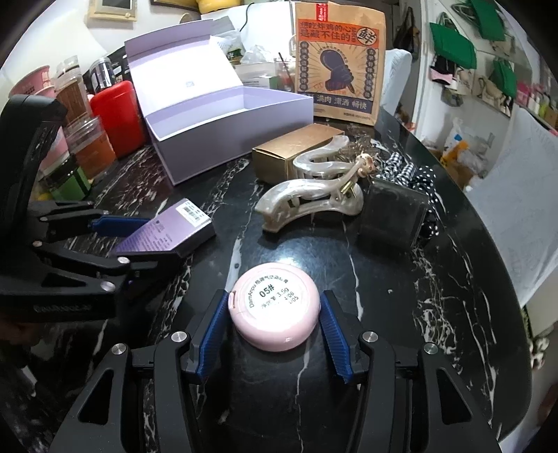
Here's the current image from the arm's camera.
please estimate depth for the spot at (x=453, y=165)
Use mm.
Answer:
1239
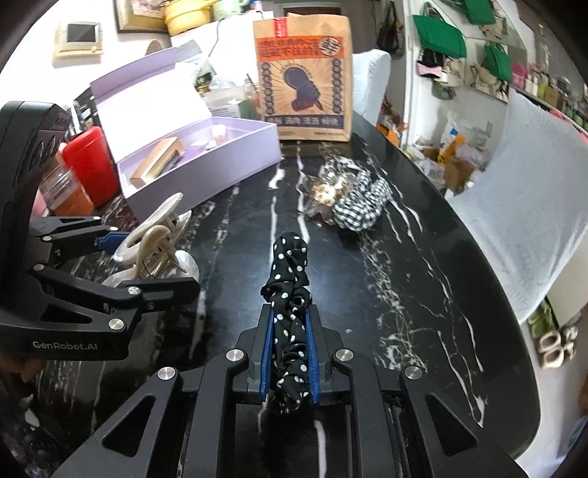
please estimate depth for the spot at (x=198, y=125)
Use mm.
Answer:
390
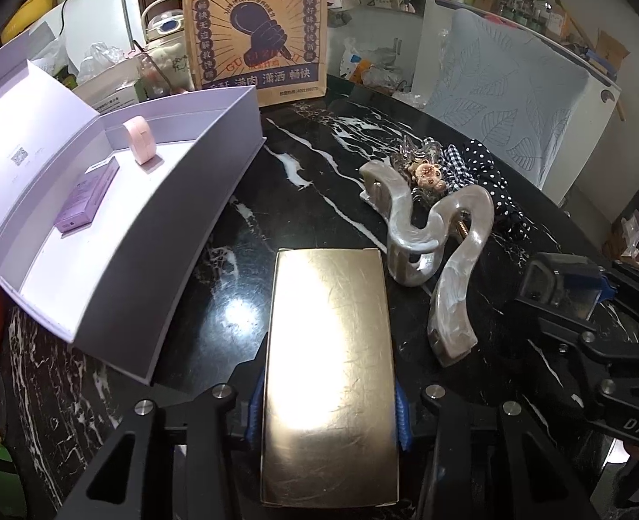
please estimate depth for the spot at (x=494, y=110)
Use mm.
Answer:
533
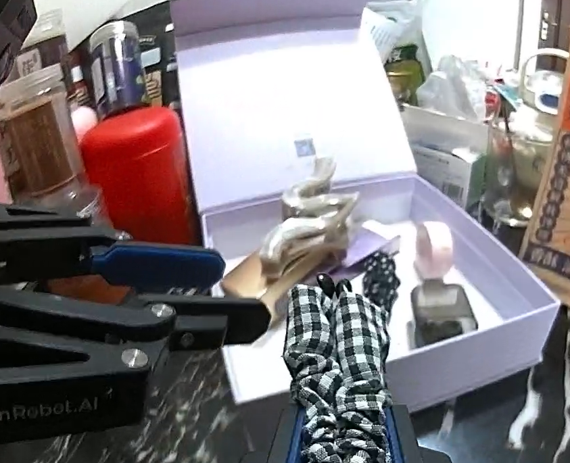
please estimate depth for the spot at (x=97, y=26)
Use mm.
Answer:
456
